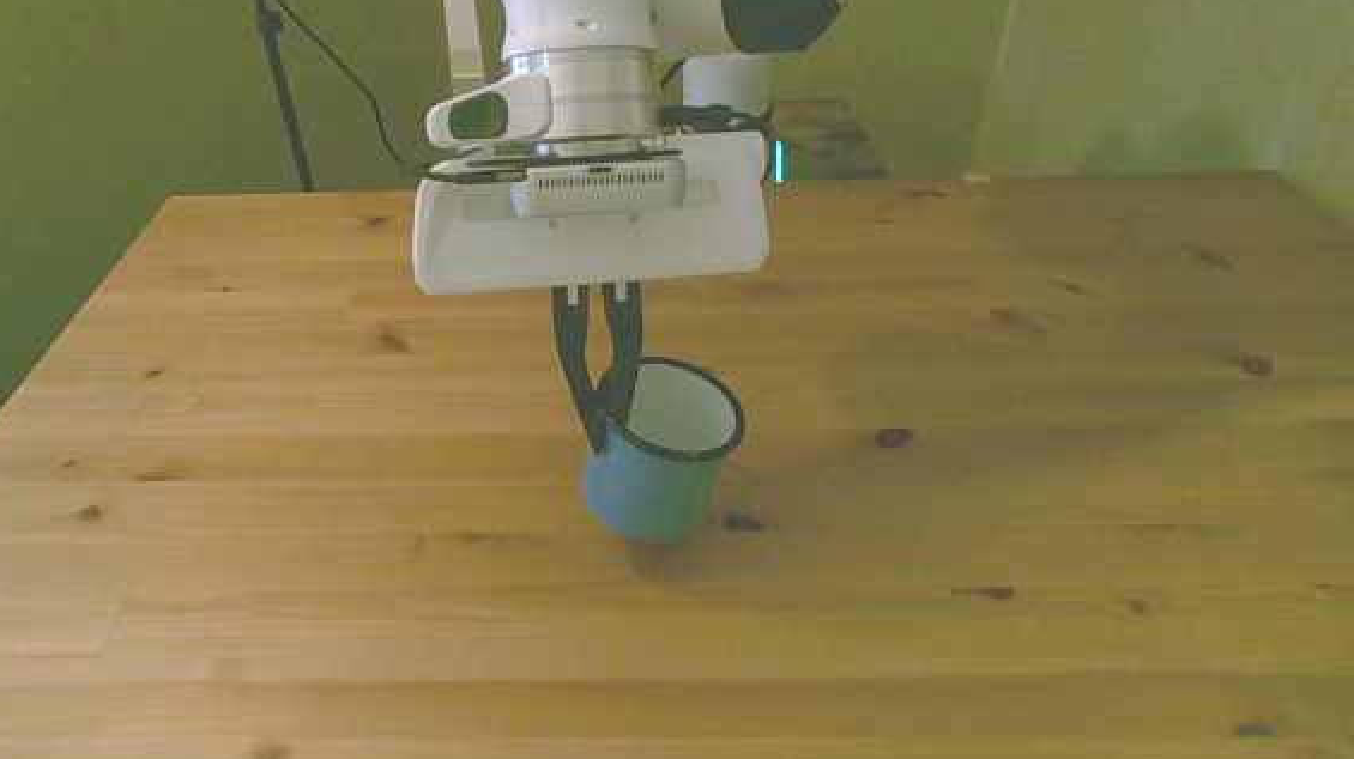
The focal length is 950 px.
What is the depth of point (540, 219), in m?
0.517
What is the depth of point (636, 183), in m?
0.524
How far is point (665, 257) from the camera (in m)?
0.527
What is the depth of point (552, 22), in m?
0.489
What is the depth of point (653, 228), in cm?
52.5
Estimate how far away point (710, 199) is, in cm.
52.9
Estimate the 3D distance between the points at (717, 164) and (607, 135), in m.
0.071
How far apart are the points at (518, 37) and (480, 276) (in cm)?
13.0
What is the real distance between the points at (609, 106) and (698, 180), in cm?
7.2
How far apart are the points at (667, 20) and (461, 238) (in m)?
0.177
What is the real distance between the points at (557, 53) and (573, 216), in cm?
8.8
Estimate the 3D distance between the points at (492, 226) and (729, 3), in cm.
18.2
